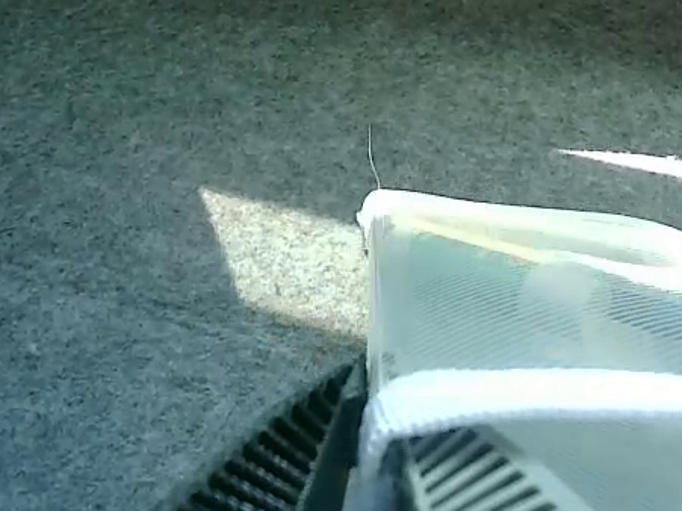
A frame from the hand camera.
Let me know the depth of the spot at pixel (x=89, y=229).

About 30.7 cm.

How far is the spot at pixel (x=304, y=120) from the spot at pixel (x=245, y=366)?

About 13.0 cm.

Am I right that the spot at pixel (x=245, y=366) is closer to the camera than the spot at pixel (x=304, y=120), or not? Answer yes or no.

Yes.

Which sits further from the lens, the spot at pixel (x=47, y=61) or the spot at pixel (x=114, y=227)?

The spot at pixel (x=47, y=61).

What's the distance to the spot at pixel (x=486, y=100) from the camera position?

About 34.2 cm.

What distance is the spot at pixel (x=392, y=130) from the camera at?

About 33.3 cm.

